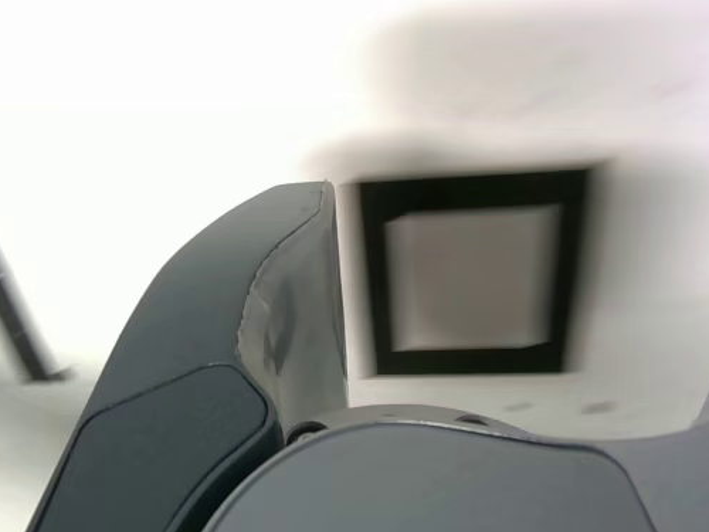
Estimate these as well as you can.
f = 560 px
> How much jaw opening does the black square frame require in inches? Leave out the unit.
3.5
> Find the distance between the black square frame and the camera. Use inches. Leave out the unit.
8.9
